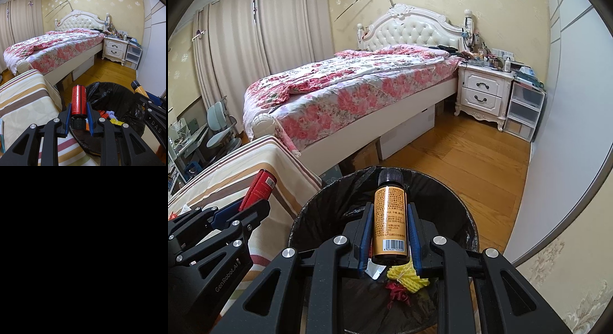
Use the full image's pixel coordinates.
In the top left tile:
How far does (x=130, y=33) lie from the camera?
4.518 feet

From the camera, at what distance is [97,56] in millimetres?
1877

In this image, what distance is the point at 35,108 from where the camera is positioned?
15.4cm

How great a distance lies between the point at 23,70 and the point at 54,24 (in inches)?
115.11

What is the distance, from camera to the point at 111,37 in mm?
1400

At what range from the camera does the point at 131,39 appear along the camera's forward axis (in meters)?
1.204

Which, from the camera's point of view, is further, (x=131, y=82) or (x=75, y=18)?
(x=75, y=18)

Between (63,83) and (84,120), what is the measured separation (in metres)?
0.896

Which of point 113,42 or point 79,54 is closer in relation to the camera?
point 79,54

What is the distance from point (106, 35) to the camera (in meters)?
1.478

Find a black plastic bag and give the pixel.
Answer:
[105, 92]

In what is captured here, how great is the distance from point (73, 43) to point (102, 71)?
804 millimetres

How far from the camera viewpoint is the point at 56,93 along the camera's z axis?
0.378 metres

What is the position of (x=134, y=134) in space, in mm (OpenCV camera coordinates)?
(49, 46, 49)

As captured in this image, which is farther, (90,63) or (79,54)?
(90,63)

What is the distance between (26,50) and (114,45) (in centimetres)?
156.5

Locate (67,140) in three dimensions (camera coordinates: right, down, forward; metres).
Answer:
(-0.026, 0.101, 0.110)

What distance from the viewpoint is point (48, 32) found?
187.2 centimetres

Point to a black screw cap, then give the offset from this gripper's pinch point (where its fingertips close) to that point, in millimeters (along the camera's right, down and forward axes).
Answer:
[79,124], offset (2, 16, -35)
